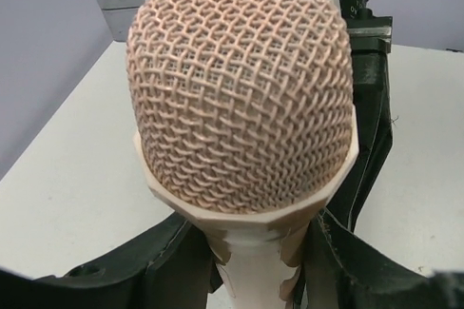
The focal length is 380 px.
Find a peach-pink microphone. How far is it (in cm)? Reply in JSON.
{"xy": [240, 52], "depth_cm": 6.5}
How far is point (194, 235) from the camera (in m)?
0.105
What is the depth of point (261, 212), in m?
0.080
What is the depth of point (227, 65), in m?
0.064
